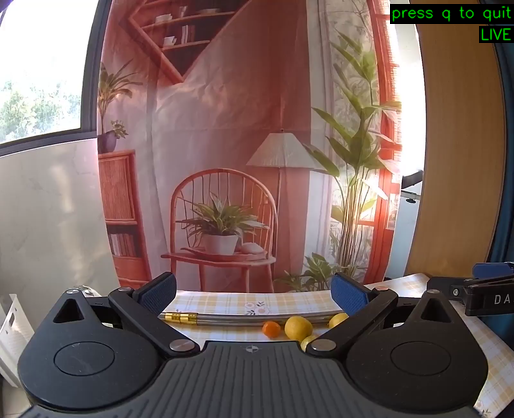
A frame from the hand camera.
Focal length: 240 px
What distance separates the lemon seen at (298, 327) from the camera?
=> ~18 inches
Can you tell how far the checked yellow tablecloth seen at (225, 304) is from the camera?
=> ~24 inches
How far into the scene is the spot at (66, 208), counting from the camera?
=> ~37 inches
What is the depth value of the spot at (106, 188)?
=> ~34 inches
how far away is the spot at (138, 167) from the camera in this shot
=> ~33 inches
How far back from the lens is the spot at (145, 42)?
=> ~27 inches
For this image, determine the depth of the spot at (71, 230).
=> ~39 inches
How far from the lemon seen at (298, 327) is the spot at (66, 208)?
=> ~46 inches
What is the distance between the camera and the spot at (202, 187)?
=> ~34 inches
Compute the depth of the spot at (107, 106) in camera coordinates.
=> ~30 inches
